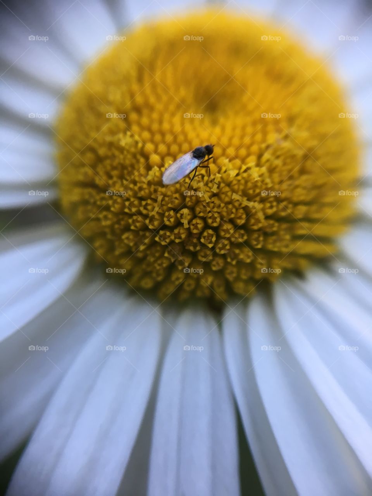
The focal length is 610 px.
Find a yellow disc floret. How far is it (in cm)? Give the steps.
Pixel: (247, 170)
Edges: (58, 150), (356, 162)
Size in the image = sqrt((356 - 58)^2 + (162 - 150)^2) = 298 px
Actual size ≈ 1.6 cm
Distance = focal length * actual size / size in the image = 610 * 1.6 / 298 = 3.3 cm
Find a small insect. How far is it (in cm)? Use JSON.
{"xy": [188, 164], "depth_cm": 3.1}
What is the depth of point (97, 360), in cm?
3.4
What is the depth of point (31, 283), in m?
0.035
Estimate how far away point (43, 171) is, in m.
0.036
